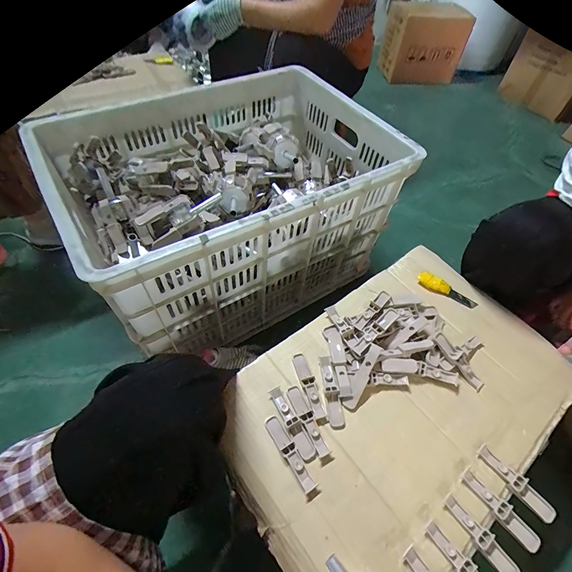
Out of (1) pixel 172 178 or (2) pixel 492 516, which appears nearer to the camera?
(2) pixel 492 516

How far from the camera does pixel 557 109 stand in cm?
162.5

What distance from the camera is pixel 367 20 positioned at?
3.363ft

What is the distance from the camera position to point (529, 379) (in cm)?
49.9

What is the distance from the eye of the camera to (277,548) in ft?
1.200

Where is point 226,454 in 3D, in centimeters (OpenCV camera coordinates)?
(-7.8, 22.2, 41.9)

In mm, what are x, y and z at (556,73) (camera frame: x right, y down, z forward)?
(1336, -1048, 1568)

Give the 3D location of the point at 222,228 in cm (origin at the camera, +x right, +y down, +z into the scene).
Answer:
(-9.7, -8.7, 48.3)

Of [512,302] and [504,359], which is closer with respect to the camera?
[504,359]

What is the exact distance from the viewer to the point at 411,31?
169.1 cm

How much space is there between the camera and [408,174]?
26.20 inches

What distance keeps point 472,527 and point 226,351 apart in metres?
0.536

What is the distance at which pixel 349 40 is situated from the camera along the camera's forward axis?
102.6cm

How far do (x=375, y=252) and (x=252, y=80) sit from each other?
689 millimetres

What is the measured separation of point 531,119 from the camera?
1.606 m

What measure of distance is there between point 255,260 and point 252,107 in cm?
51.0

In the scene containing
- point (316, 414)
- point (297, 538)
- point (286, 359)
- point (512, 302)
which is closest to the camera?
point (297, 538)

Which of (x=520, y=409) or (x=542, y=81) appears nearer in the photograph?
(x=520, y=409)

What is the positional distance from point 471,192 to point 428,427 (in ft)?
3.375

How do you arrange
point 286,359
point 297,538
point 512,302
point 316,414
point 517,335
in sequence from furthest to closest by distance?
1. point 512,302
2. point 517,335
3. point 286,359
4. point 316,414
5. point 297,538

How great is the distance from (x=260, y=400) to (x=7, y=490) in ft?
0.880

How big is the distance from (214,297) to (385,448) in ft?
1.292

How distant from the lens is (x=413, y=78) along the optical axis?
1878 millimetres
